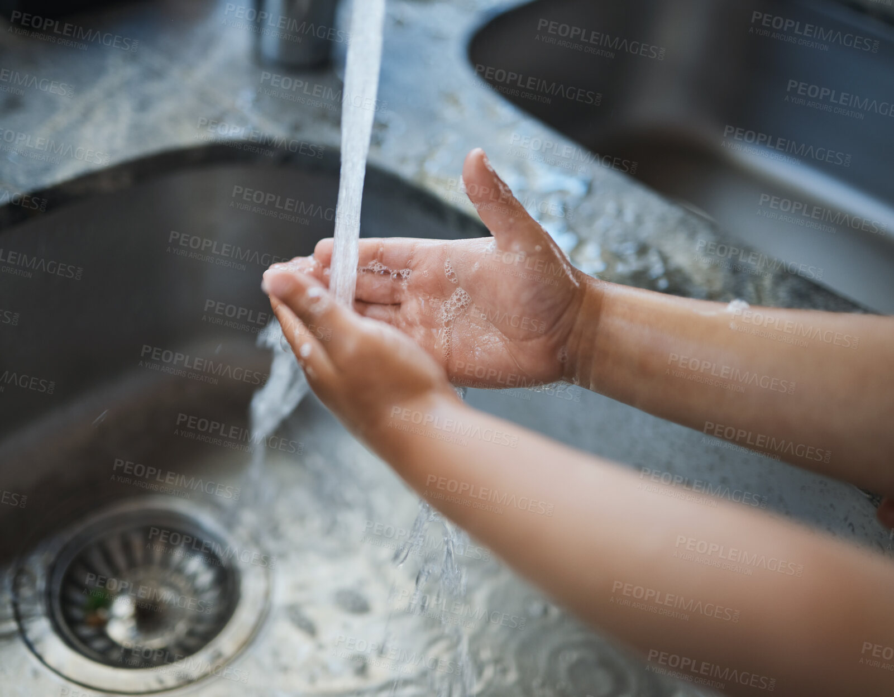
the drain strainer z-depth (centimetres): 51.3
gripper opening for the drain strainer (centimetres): 11.2
